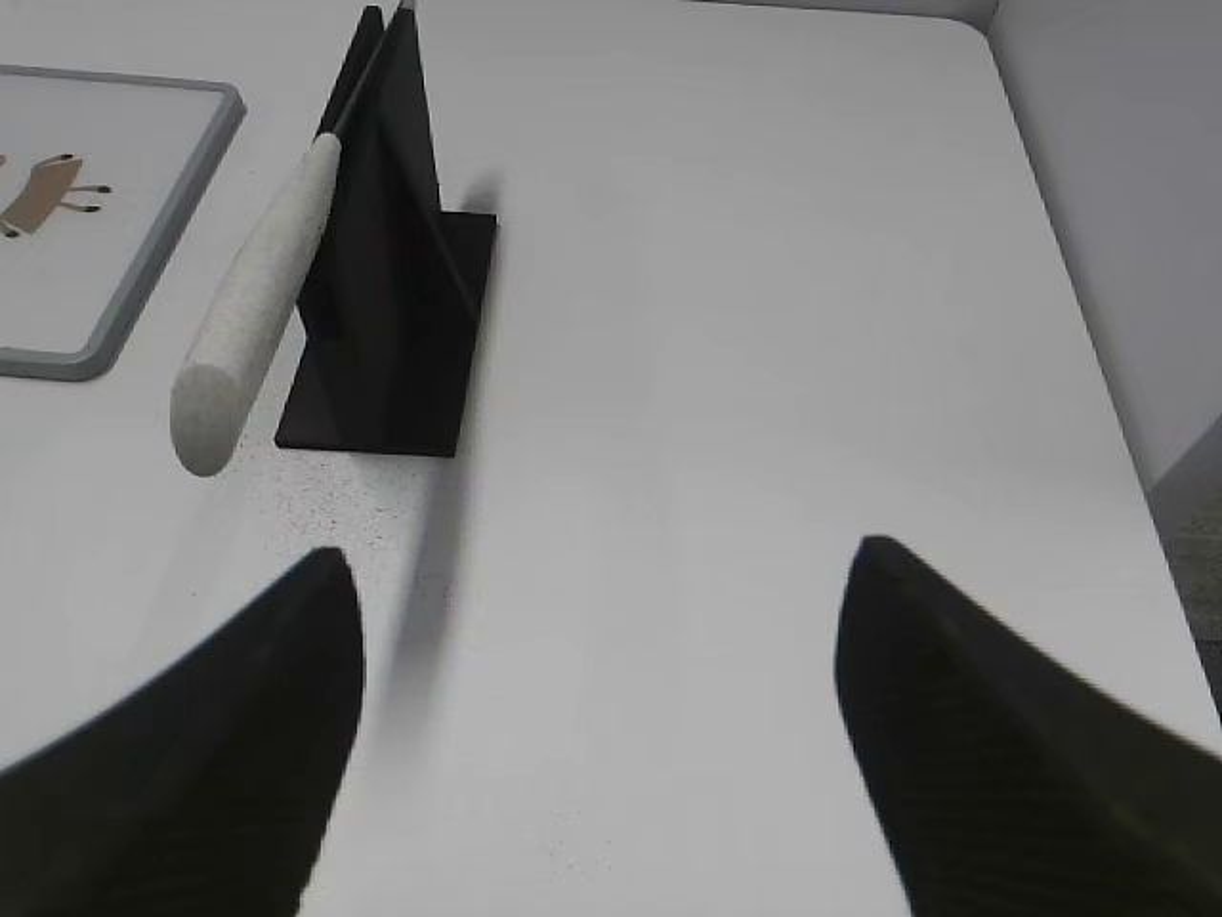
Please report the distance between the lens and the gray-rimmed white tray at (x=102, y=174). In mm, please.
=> around 508 millimetres
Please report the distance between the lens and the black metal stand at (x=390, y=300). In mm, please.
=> around 400 millimetres
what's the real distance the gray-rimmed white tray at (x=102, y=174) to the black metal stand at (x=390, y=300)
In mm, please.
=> around 225 millimetres
